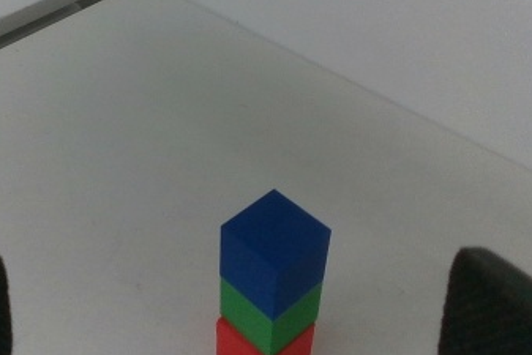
Say how the jaws should travel, in their own frame, to arrive at the green cube seen at x=272, y=335. Measure in cm. No need to be exact. Just the number. Count right and up and forward as positive.
(5, -22, 29)
To center the gripper on the blue cube seen at x=275, y=250, go left or right?
right
How far does the TCP still need to travel forward to reach the level of the blue cube seen at x=275, y=250, in cm? No need to be exact. Just the number.
28
